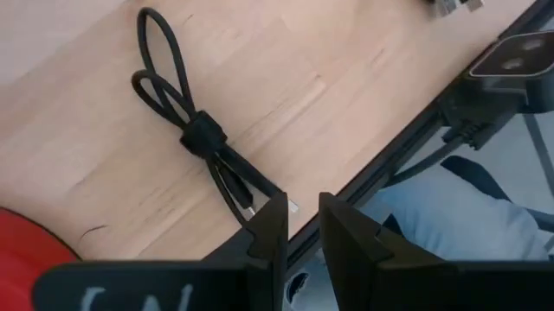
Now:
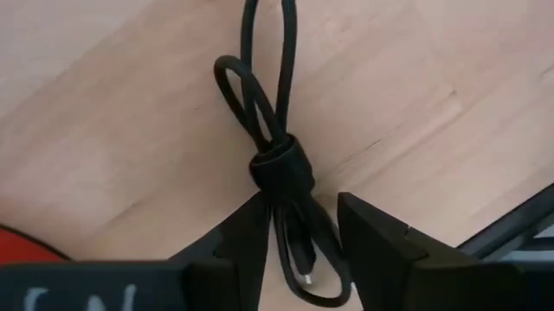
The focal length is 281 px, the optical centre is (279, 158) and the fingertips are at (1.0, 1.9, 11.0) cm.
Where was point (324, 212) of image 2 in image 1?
[246, 161]
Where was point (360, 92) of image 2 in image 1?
[254, 79]
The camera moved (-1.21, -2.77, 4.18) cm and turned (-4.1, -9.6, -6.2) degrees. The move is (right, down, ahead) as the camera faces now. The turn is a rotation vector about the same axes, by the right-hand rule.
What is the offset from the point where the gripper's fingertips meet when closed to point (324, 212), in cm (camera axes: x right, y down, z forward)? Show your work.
In image 1: (246, 161)
Lens distortion: small
Corrected for the turn = (246, 161) rotated by (4.1, 9.6, 6.2) degrees = (294, 140)
Parallax in y = 140 - 212 = -72 px
Pixels from centre = 140 - 158 = -18 px
Depth = (focal length · move down - pixels from centre · move ahead) / parallax = (281 · (-2.77) - (-18) · 4.18) / (-72) = (-778.37 - (-75.24)) / (-72) = -703.13 / (-72) = 9.8 cm
Right of the camera = (x - centre x) · depth / focal length = (324 - 279) · 9.8 / 281 = 1.6 cm
Down from the camera = (y - centre y) · depth / focal length = (212 - 158) · 9.8 / 281 = 1.9 cm
From the fingertips = (right, down, depth) - fingertips = (1.6, 1.9, 9.8) - (1.0, 1.9, 11.0) = (0.6, 0.0, -1.2) cm
If I closed now, would that point be between the fingertips? yes
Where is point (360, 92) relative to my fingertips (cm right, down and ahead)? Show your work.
In image 1: (254, 79)
Lens distortion: small
Corrected for the turn = (254, 79) rotated by (4.1, 9.6, 6.2) degrees = (311, 57)
Parallax in x = 311 - 360 = -49 px
Pixels from centre = 311 - 279 = 32 px
Depth = (focal length · move right - pixels from centre · move ahead) / parallax = (281 · (-1.21) - 32 · 4.18) / (-49) = (-340.01 - 133.76) / (-49) = -473.77 / (-49) = 9.7 cm
Right of the camera = (x - centre x) · depth / focal length = (360 - 279) · 9.7 / 281 = 2.8 cm
Down from the camera = (y - centre y) · depth / focal length = (92 - 158) · 9.7 / 281 = -2.3 cm
From the fingertips = (right, down, depth) - fingertips = (2.8, -2.3, 9.7) - (1.0, 1.9, 11.0) = (1.8, -4.2, -1.3) cm
If I closed now, would that point be between the fingertips? no
